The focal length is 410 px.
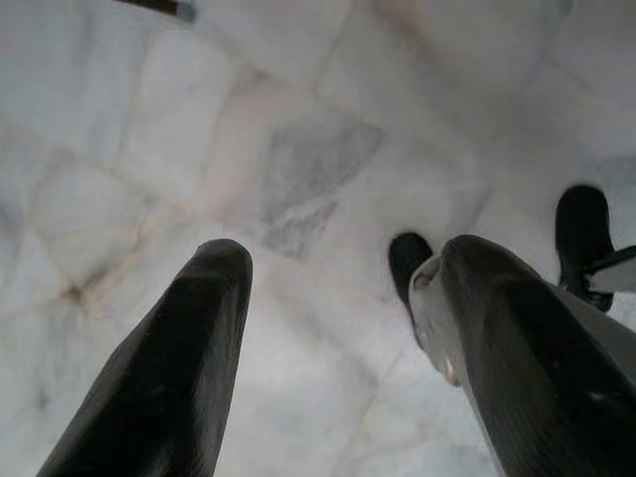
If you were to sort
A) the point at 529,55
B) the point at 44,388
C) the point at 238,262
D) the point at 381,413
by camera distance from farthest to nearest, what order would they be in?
the point at 44,388 > the point at 381,413 > the point at 529,55 > the point at 238,262

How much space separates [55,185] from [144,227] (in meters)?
0.173

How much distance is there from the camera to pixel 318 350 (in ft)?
2.184

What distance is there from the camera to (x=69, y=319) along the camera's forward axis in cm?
71.0

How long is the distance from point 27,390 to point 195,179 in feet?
1.647

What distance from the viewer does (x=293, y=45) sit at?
0.629 meters

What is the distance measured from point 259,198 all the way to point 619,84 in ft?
1.839

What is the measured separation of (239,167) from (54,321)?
436 millimetres

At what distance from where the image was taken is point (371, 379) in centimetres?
66.0

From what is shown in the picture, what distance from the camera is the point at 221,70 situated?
2.119 feet

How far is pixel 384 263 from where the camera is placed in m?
0.643

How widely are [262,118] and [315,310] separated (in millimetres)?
320

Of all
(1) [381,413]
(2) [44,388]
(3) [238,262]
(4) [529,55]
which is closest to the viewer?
(3) [238,262]

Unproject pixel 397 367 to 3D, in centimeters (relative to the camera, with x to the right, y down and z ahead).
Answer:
(12.6, 21.1, 65.4)

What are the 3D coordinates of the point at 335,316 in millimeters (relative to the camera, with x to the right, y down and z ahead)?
(25, 129, 658)

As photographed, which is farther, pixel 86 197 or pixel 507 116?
pixel 86 197

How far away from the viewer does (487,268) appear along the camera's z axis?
0.085m

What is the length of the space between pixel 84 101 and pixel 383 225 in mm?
541

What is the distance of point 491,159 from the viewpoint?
60.9cm

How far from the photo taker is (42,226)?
2.284 ft

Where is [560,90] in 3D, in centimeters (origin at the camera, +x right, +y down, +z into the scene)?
(35.5, -21.6, 59.0)

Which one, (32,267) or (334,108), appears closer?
(334,108)

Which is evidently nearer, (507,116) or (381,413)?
(507,116)
